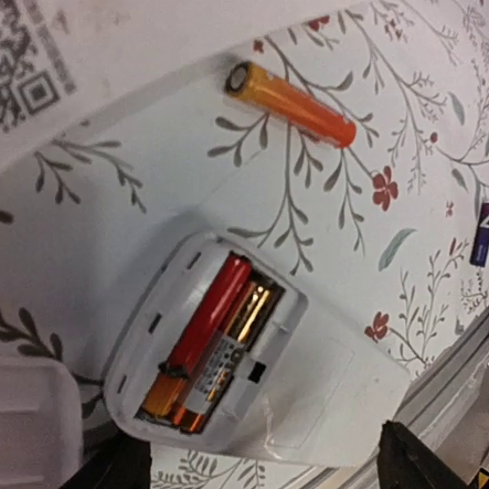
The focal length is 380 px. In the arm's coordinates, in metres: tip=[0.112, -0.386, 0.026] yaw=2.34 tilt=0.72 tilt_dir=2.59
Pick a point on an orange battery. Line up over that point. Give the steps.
Orange battery: pixel (251, 83)
Where the gripper would land: (255, 434)
Error right in the image ≈ 0.008 m
Error up in the image ≈ 0.091 m
Image right, in the arm's axes = (cos(yaw), sin(yaw)) = (cos(2.34), sin(2.34)) = (-0.696, 0.718)
Image up, in the arm's axes = (-sin(yaw), cos(yaw)) = (-0.718, -0.696)
Move = error right * image right + error up * image up = 0.008 * (-0.696, 0.718) + 0.091 * (-0.718, -0.696) = (-0.071, -0.058) m
Target = tip + move = (0.112, -0.386) + (-0.071, -0.058) = (0.041, -0.444) m
Length of the move = sqrt((-0.071)^2 + (-0.058)^2) = 0.092 m
Lined up already (within 0.02 m)? 0.092 >= 0.02, so no
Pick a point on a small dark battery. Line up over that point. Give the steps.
Small dark battery: pixel (486, 221)
Where the gripper would land: (255, 434)
Error right in the image ≈ 0.202 m
Error up in the image ≈ 0.034 m
Image right, in the arm's axes = (cos(yaw), sin(yaw)) = (cos(2.34), sin(2.34)) = (-0.696, 0.718)
Image up, in the arm's axes = (-sin(yaw), cos(yaw)) = (-0.718, -0.696)
Move = error right * image right + error up * image up = 0.202 * (-0.696, 0.718) + 0.034 * (-0.718, -0.696) = (-0.165, 0.121) m
Target = tip + move = (0.112, -0.386) + (-0.165, 0.121) = (-0.053, -0.265) m
Length of the move = sqrt((-0.165)^2 + 0.121^2) = 0.205 m
Lined up already (within 0.02 m)? 0.205 >= 0.02, so no
